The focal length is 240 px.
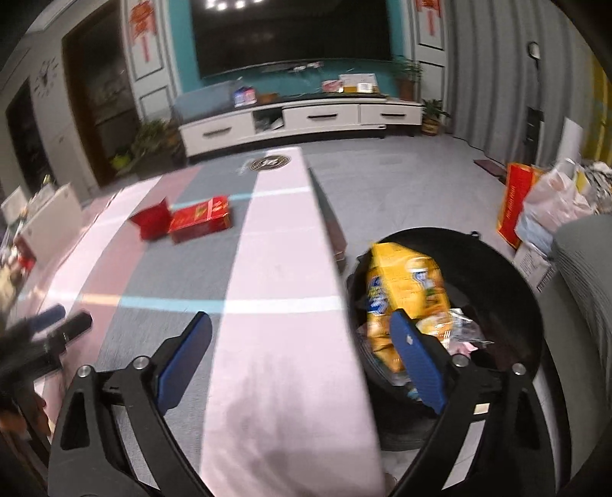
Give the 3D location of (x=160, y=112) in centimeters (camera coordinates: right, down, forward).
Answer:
(-134.0, -127.5, 163.2)

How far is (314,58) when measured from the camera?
1494 millimetres

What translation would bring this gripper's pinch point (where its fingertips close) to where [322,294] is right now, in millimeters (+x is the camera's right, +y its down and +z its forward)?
(17, 7, 88)

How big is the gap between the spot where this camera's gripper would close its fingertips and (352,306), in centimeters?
7.3

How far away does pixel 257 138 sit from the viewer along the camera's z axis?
170.7 cm

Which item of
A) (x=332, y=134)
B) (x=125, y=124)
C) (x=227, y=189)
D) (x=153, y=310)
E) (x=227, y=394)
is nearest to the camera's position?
(x=227, y=394)

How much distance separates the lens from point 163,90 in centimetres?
150.0

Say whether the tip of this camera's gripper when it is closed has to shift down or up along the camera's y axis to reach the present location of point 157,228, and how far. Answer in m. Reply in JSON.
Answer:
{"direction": "up", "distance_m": 0.065}

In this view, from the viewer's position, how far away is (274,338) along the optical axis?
188 mm

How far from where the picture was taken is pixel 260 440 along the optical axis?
4.83 inches

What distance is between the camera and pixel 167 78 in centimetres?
142.8

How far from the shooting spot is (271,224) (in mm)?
305

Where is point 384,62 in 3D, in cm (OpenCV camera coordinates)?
(74.3, -169.3, 155.9)

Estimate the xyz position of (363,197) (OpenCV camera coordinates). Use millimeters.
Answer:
(294, -249, 1120)

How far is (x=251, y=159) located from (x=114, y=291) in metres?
0.389

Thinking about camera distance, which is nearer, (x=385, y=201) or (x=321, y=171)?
(x=385, y=201)

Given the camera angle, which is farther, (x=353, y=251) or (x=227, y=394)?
(x=353, y=251)

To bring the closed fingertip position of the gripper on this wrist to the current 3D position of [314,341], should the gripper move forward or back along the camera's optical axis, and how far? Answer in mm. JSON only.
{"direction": "forward", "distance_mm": 54}

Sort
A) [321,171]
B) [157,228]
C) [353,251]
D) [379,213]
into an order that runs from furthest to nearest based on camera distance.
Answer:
[321,171] → [379,213] → [353,251] → [157,228]

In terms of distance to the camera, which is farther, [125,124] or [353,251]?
[125,124]

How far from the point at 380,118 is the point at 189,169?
174.0cm

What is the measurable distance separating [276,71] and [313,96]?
42.0 centimetres

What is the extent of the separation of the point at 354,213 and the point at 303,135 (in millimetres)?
1105

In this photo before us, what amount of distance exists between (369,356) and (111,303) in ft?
1.001

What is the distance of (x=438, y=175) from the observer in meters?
1.269

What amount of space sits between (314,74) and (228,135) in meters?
0.917

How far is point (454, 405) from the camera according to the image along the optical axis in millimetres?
46
